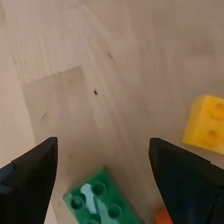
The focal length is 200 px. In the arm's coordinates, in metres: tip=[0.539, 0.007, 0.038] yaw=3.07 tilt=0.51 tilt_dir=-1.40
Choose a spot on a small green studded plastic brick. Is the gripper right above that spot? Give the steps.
Small green studded plastic brick: pixel (101, 200)
Where the gripper would land: (107, 147)
Gap right in the picture ≈ -0.004 m
Gap up in the picture ≈ -0.031 m
Picture right, in the arm's axes = (cos(yaw), sin(yaw)) = (cos(3.07), sin(3.07)) = (-0.997, 0.072)
Picture up, in the arm's axes = (-sin(yaw), cos(yaw)) = (-0.072, -0.997)
Move = gap right * picture right + gap up * picture up = -0.004 * (-0.997, 0.072) + (-0.031) * (-0.072, -0.997) = (0.006, 0.031) m
Target = tip + move = (0.539, 0.007) + (0.006, 0.031) = (0.545, 0.038) m
Length of the move = sqrt(0.006^2 + 0.031^2) = 0.032 m
Lined up (within 0.02 m)? 0.032 >= 0.02, so no
